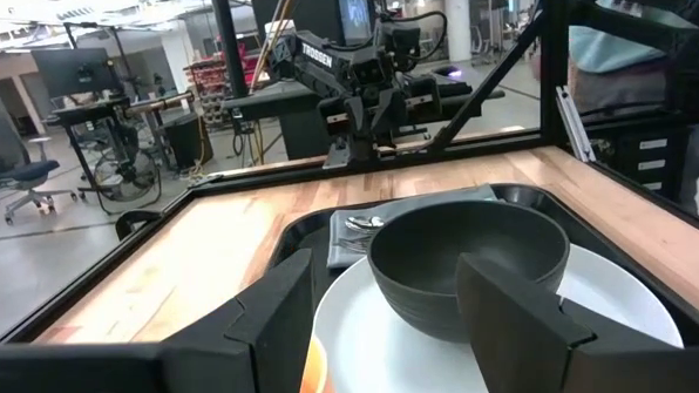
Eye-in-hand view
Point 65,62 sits 11.8 feet from the camera.
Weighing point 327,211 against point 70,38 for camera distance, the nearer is point 327,211.
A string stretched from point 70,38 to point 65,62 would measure 2.9 feet.
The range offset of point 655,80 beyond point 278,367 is 2.3 feet.
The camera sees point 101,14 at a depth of 13.9 feet.
